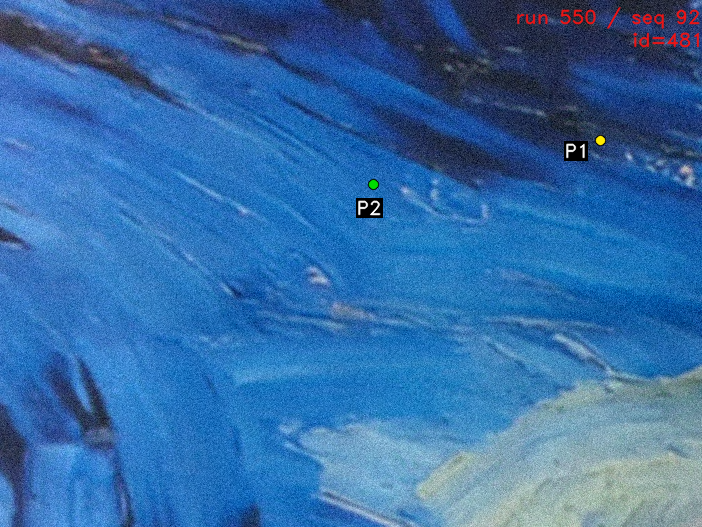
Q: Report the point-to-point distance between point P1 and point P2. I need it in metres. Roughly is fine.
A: 0.06 m
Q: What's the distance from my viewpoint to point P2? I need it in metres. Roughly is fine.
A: 0.31 m
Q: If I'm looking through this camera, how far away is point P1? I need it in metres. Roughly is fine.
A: 0.30 m
